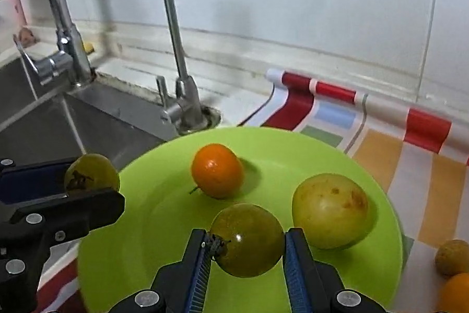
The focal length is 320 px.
1. Which of the large orange near column 217, row 170 or the green fruit near column 251, row 233 survives longer if the picture is cropped upward from its bottom? Answer in JSON.
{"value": "the large orange"}
2. Trimming the image upward from its lower edge, which of the large orange near column 217, row 170 or the green fruit near column 251, row 233 is the first to be trimmed off? Answer in JSON.
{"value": "the green fruit"}
3. If this scene were split into depth-ordered layers for compositing, would the layer for the green fruit near column 251, row 233 sit above the layer for the large orange near column 217, row 170? Answer in JSON.
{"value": "yes"}
